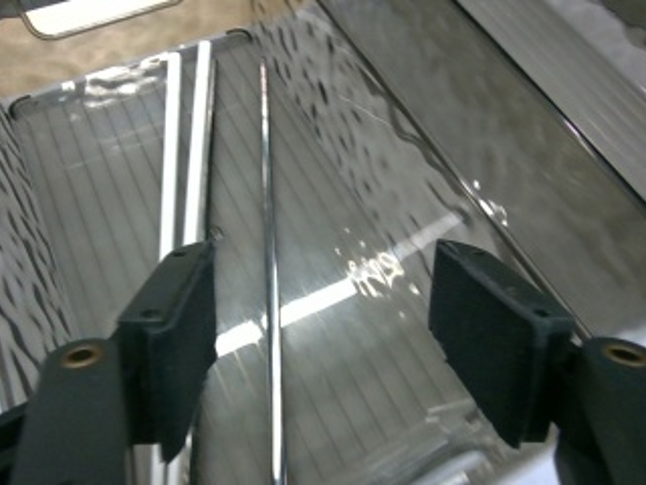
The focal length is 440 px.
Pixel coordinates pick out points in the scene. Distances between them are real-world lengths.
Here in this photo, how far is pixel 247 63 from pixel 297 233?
0.118 meters

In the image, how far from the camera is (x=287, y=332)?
19.7 cm

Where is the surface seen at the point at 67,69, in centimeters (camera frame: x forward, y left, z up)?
(23.8, 14.6, 9.9)

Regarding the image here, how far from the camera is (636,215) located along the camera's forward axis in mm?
157

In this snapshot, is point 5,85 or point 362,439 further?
point 5,85

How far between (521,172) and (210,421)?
0.169m

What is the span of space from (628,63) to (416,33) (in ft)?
0.526

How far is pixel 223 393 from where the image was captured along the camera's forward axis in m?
0.183

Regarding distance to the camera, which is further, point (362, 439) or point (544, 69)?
point (544, 69)

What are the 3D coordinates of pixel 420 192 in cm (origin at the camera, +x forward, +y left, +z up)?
(23.3, -5.1, 2.6)

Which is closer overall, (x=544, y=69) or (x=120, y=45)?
(x=120, y=45)

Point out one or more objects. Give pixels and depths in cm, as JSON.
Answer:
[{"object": "thin metal rod", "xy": [269, 304], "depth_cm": 20.1}]

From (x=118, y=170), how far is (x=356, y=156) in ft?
0.412

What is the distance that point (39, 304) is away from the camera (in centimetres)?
15.9

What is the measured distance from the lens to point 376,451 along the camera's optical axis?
0.181 meters

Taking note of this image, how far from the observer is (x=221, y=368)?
18.7cm

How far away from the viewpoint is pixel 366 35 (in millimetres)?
258

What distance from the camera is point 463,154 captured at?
0.225 meters
